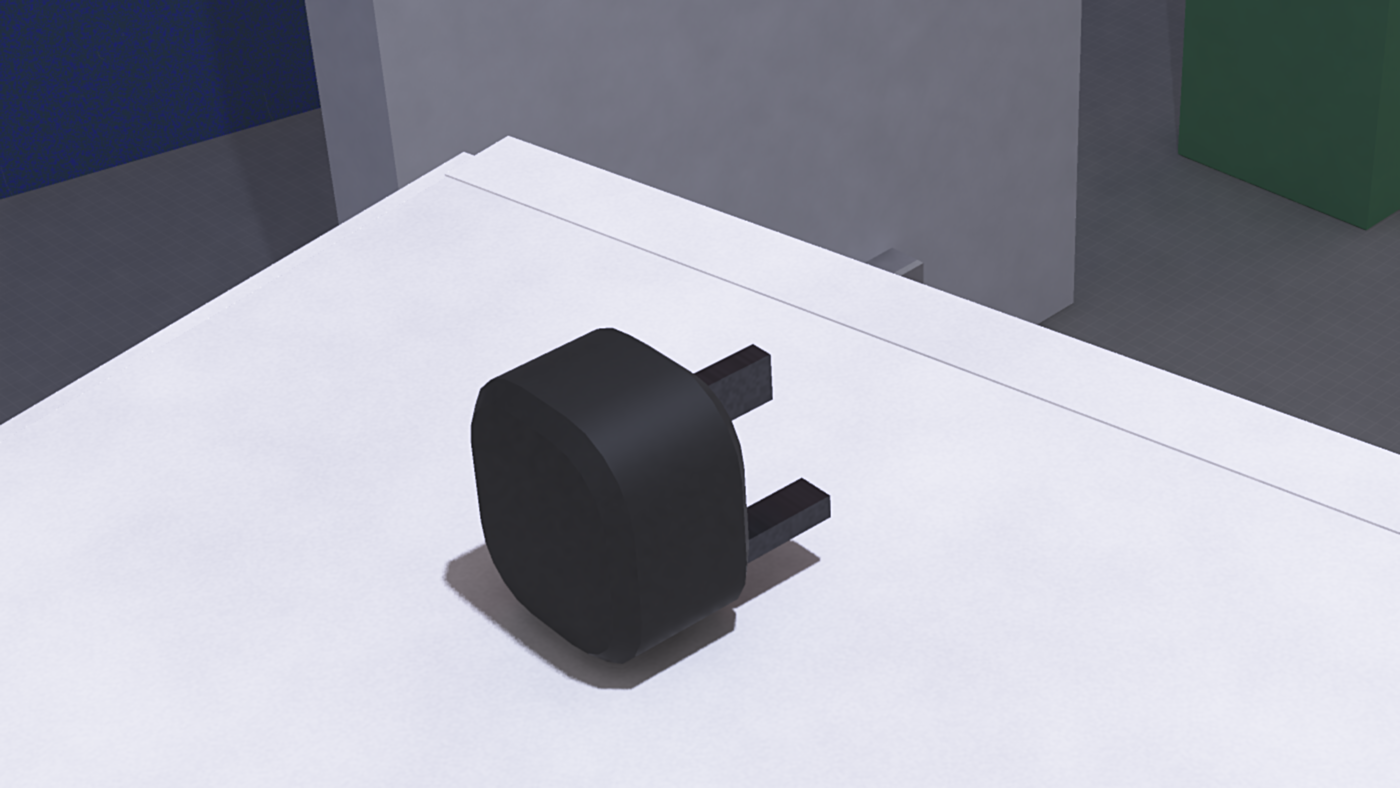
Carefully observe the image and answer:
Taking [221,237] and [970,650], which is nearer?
[970,650]

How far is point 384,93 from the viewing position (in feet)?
6.988

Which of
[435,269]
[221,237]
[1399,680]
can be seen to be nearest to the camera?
[1399,680]

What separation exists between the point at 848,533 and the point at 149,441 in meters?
0.117

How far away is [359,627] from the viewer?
38.9 cm

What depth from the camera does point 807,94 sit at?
8.158 ft

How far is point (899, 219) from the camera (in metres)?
2.657

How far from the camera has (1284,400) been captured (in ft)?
9.053

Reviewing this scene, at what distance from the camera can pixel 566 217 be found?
1.588 feet

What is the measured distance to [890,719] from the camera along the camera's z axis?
1.198 ft

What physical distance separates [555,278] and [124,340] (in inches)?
102.08

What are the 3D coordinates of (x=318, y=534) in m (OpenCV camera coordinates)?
(-0.059, 0.022, 0.408)

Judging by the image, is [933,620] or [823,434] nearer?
[933,620]

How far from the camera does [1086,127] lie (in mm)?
3273

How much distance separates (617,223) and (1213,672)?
0.158 m

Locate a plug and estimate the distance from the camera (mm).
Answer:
(626,489), 355 mm

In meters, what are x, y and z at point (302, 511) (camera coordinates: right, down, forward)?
(-0.062, 0.018, 0.413)

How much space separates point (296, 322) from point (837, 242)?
2157 mm
